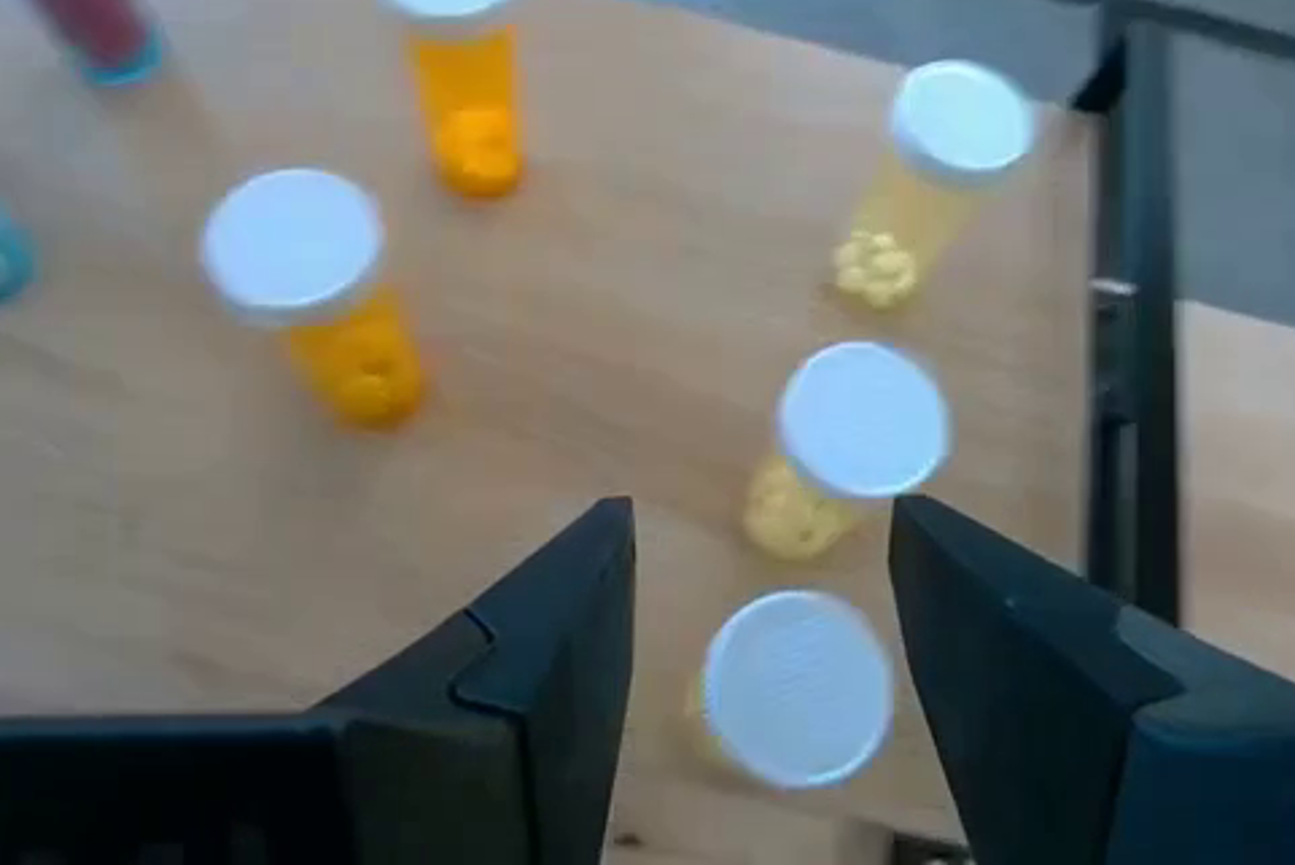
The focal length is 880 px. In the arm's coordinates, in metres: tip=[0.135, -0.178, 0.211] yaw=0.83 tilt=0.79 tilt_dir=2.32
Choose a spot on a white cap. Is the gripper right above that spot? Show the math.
White cap: pixel (795, 666)
Going straight down, the gripper lands at: (715, 627)
Gap right in the image ≈ 0.004 m
Gap up in the image ≈ -0.015 m
Image right, in the arm's axes = (cos(yaw), sin(yaw)) = (cos(0.83), sin(0.83)) = (0.675, 0.738)
Image up, in the arm's axes = (-sin(yaw), cos(yaw)) = (-0.738, 0.675)
Move = gap right * image right + gap up * image up = 0.004 * (0.675, 0.738) + (-0.015) * (-0.738, 0.675) = (0.014, -0.007) m
New position = tip + move = (0.135, -0.178) + (0.014, -0.007) = (0.149, -0.185) m
Length of the move = sqrt(0.014^2 + (-0.007)^2) = 0.016 m
Lined up (within 0.02 m)? 0.016 < 0.02, so yes
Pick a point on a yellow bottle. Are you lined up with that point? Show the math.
Yellow bottle: pixel (292, 241)
Going straight down, the gripper lands at: (715, 627)
Gap right in the image ≈ -0.075 m
Gap up in the image ≈ 0.049 m
Image right, in the arm's axes = (cos(yaw), sin(yaw)) = (cos(0.83), sin(0.83)) = (0.675, 0.738)
Image up, in the arm's axes = (-sin(yaw), cos(yaw)) = (-0.738, 0.675)
Move = gap right * image right + gap up * image up = -0.075 * (0.675, 0.738) + 0.049 * (-0.738, 0.675) = (-0.087, -0.022) m
New position = tip + move = (0.135, -0.178) + (-0.087, -0.022) = (0.048, -0.200) m
Length of the move = sqrt((-0.087)^2 + (-0.022)^2) = 0.090 m
Lined up (within 0.02 m)? 0.090 >= 0.02, so no
